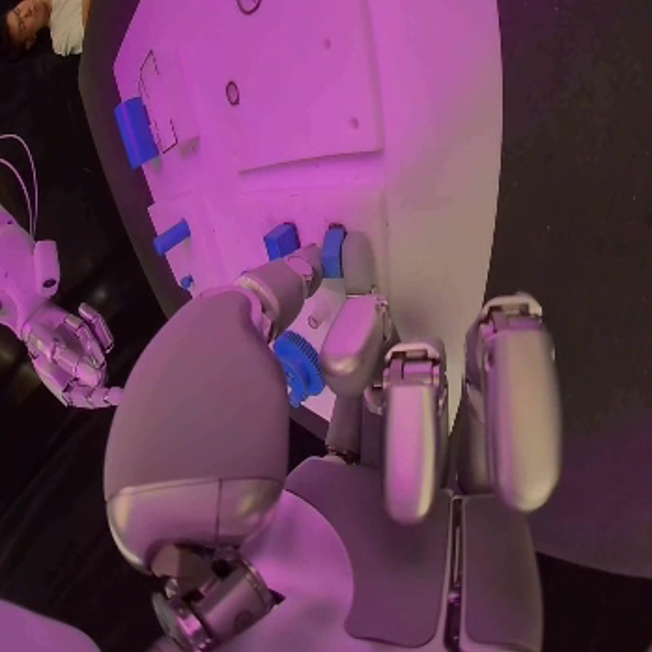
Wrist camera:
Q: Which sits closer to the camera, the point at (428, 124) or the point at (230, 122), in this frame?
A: The point at (428, 124).
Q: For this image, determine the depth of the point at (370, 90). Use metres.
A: 0.089m.
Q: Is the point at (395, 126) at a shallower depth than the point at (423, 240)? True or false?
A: True.
